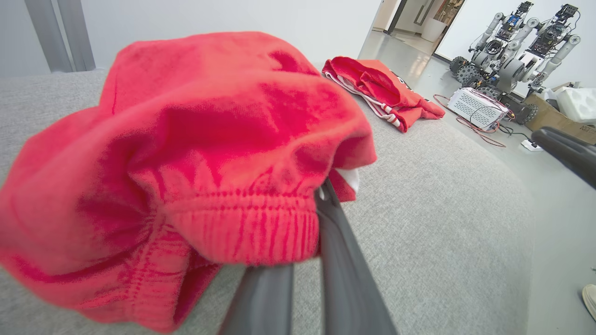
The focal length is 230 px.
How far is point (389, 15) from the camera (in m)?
3.685
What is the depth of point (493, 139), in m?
1.589
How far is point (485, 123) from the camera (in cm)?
152.7
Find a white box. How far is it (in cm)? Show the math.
Position in the image: (477, 107)
Edges: (453, 93), (498, 121)
Span in pixels = √((498 - 453)² + (121 - 93)²) = 53 px
Real span ≈ 34.5 cm
Distance = focal length × real span / span in pixels = 230 × 34.5 / 53 = 149.7 cm
